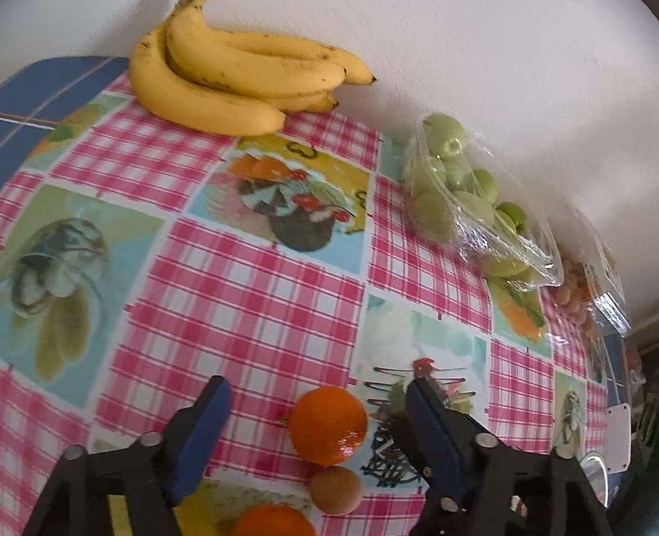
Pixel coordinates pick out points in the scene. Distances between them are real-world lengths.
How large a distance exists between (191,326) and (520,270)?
261 millimetres

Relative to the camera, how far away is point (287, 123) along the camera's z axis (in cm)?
25.1

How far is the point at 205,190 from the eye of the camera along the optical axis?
17.6 cm

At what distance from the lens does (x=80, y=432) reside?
0.085 meters

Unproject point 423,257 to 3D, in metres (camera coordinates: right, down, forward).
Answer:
(0.074, -0.009, 0.225)

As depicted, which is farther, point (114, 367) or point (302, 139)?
point (302, 139)

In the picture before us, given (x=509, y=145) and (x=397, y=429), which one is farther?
(x=509, y=145)

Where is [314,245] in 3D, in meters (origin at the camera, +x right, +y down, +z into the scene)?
(-0.009, -0.015, 0.187)

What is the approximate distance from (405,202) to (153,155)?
0.198 metres

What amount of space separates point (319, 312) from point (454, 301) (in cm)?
11.4

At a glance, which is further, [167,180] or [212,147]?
[212,147]

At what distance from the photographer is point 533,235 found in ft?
0.899

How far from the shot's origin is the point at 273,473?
0.378 feet

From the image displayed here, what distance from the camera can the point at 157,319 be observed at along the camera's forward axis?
0.424 feet

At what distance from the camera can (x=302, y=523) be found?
8.9 cm

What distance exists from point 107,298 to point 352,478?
0.154 meters

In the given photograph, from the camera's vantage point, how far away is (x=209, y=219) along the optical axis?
0.167m

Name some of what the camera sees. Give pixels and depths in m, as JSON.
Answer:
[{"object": "orange tangerine", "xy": [327, 424], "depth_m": 0.109}, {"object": "small brown fruit", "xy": [336, 490], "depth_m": 0.104}]
